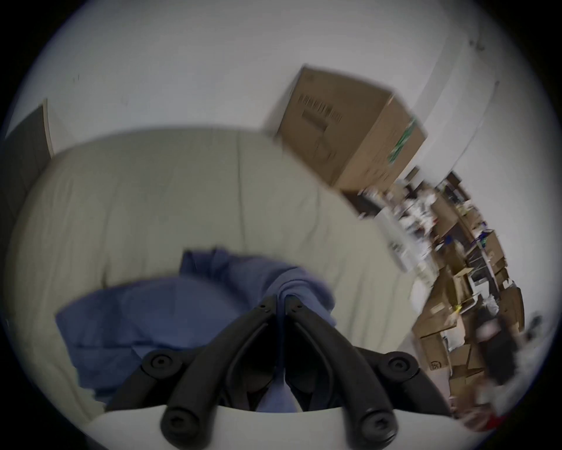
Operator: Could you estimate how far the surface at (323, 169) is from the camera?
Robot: approximately 68.4 centimeters
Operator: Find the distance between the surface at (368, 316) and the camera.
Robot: approximately 32.6 centimeters
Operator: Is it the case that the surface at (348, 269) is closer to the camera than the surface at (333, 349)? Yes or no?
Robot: no
